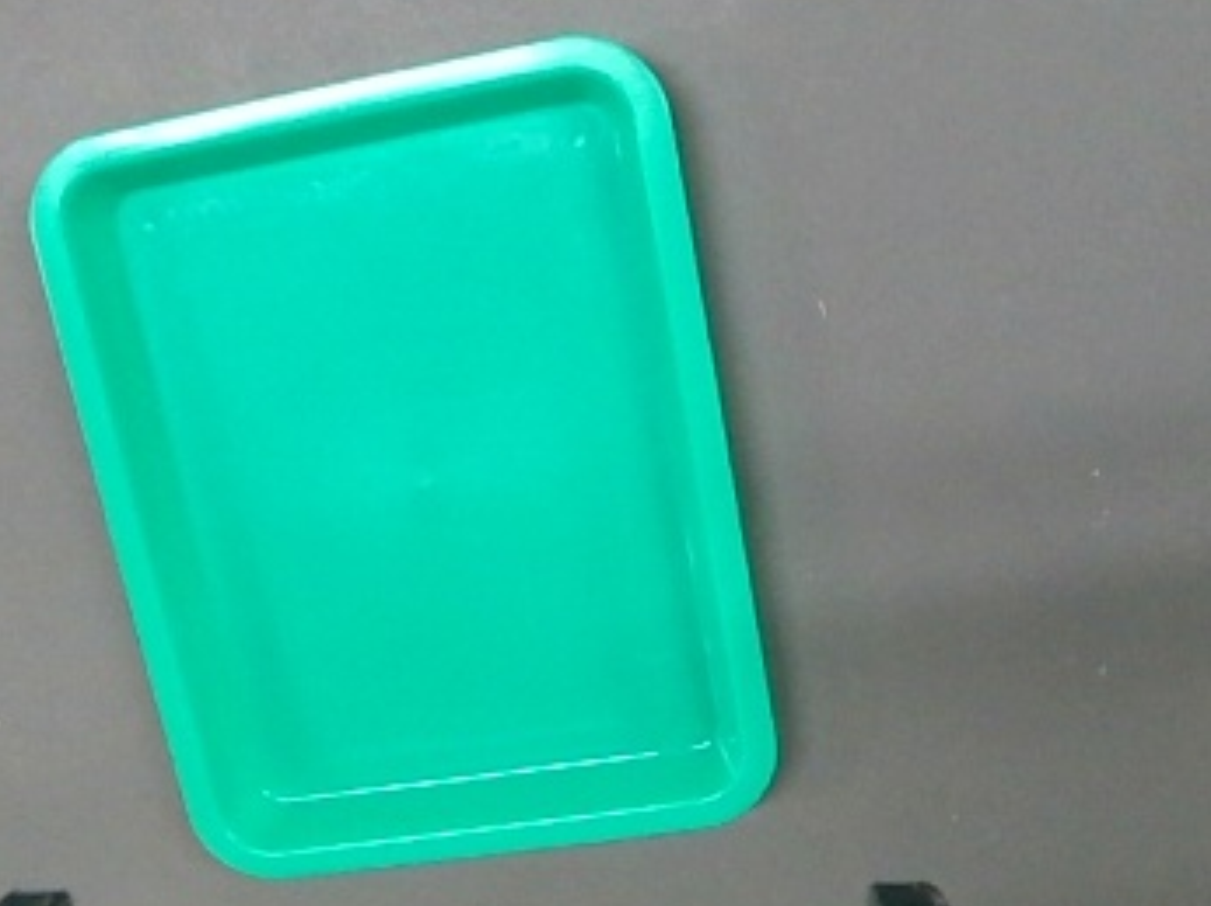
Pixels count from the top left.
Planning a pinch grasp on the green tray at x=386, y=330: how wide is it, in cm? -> Just about 26.2 cm.
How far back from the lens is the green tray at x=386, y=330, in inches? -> Roughly 22.6 in.
